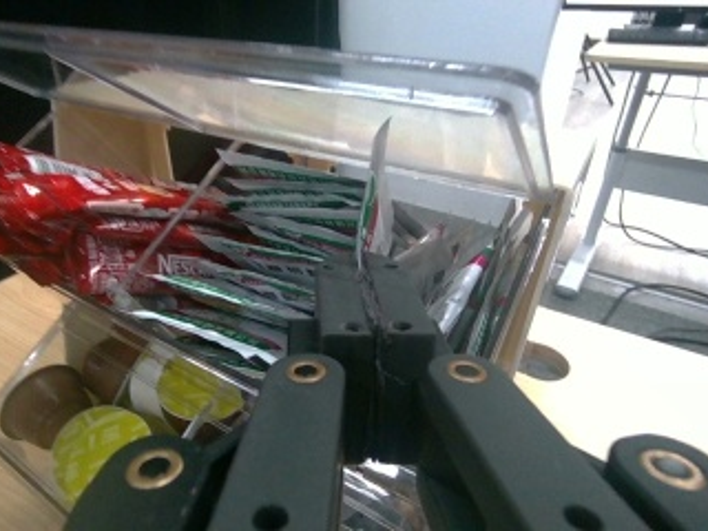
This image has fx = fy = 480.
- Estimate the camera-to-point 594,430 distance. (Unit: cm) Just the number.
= 38.7
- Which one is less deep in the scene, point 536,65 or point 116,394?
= point 116,394
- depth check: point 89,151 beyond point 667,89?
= no
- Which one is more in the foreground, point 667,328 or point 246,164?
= point 246,164
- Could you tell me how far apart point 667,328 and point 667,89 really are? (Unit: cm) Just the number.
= 83.6
